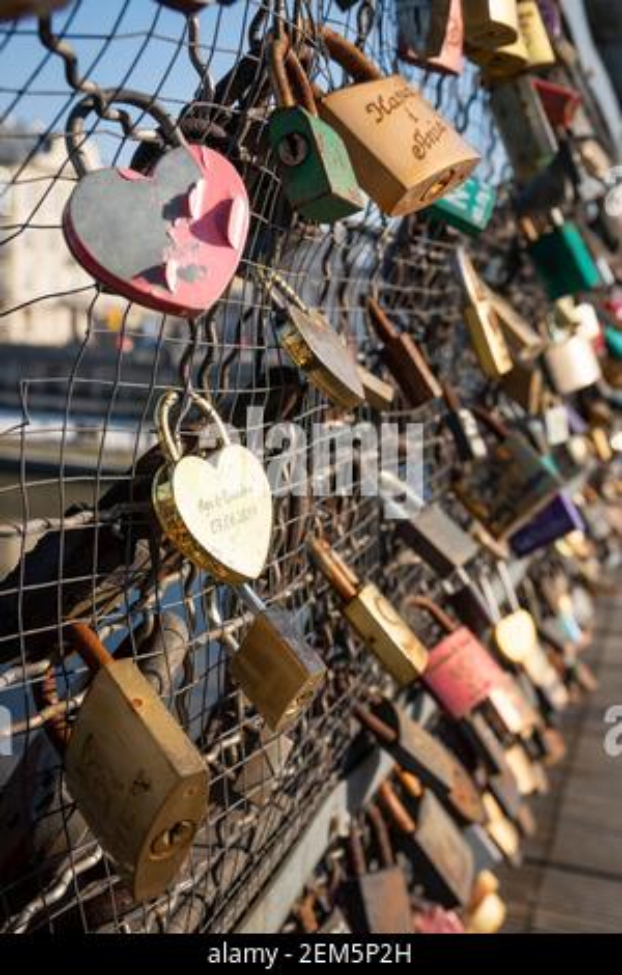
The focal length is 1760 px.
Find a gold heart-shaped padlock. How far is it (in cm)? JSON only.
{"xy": [212, 500], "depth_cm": 55.2}
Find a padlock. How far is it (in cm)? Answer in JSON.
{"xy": [133, 770], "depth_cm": 52.1}
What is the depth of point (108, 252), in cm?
49.2
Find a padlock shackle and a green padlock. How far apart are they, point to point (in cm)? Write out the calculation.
Padlock shackle: pixel (108, 100), depth ≈ 52.4 cm
Green padlock: pixel (309, 146), depth ≈ 56.0 cm
Offset in the image plane ≈ 6.0 cm
Depth offset = 56.0 - 52.4 = 3.6 cm
Straight-line distance = √(offset in the image plane² + depth offset²) = √(6.0² + 3.6²) = 7.0 cm
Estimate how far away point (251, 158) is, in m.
0.60
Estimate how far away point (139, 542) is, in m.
0.59
